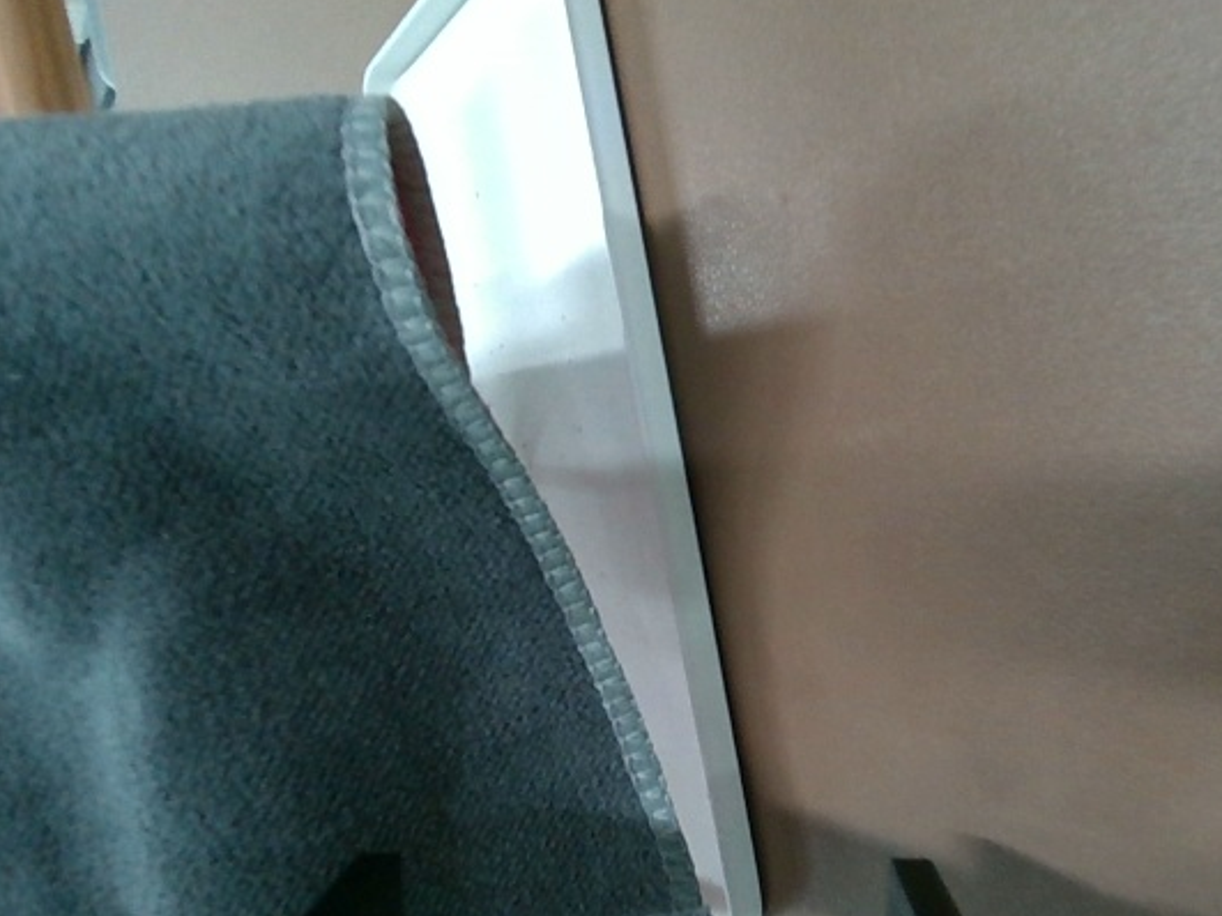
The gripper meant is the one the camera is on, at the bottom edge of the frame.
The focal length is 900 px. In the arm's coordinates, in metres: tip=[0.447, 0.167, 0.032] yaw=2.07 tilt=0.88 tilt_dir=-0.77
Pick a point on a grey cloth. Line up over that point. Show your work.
Grey cloth: pixel (284, 636)
Where the gripper would land: (799, 793)
Offset right in the image ≈ -0.044 m
Offset up in the image ≈ 0.048 m
Image right, in the arm's axes = (cos(yaw), sin(yaw)) = (cos(2.07), sin(2.07)) = (-0.479, 0.878)
Image up, in the arm's axes = (-sin(yaw), cos(yaw)) = (-0.878, -0.479)
Move = offset right × image right + offset up × image up = -0.044 × (-0.479, 0.878) + 0.048 × (-0.878, -0.479) = (-0.021, -0.062) m
New position = tip + move = (0.447, 0.167) + (-0.021, -0.062) = (0.426, 0.105) m
Length of the move = √((-0.021)² + (-0.062)²) = 0.065 m
Lined up already (within 0.02 m)? 0.065 ≥ 0.02, so no
